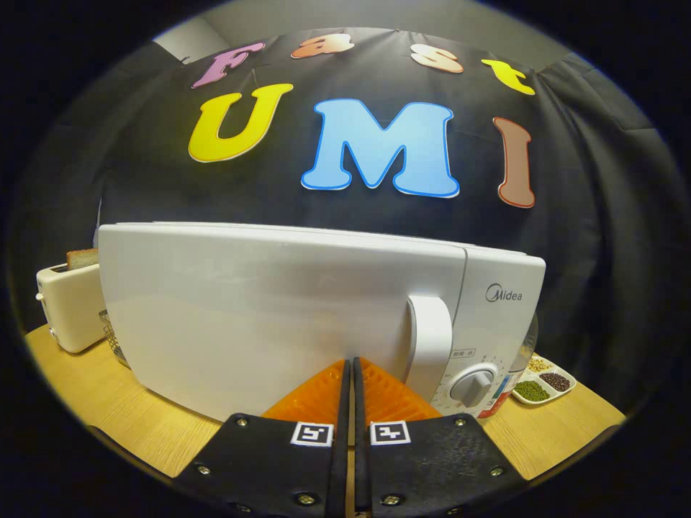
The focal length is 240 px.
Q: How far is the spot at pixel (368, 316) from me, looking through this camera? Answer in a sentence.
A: The distance from the camera to the spot at pixel (368, 316) is 12.5 cm.
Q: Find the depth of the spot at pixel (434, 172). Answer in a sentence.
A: The camera is separated from the spot at pixel (434, 172) by 46.2 cm.
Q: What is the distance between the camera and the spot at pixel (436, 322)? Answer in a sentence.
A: The spot at pixel (436, 322) sits 10.8 cm from the camera.
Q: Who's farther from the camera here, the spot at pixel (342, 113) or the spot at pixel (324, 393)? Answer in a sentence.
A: Of the spot at pixel (342, 113) and the spot at pixel (324, 393), the one farther from the camera is the spot at pixel (342, 113).
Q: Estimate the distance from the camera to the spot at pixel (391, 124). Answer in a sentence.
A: The camera's distance to the spot at pixel (391, 124) comes out to 45.5 cm.
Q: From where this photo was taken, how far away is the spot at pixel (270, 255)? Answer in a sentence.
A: The scene depth at the spot at pixel (270, 255) is 12.2 cm.
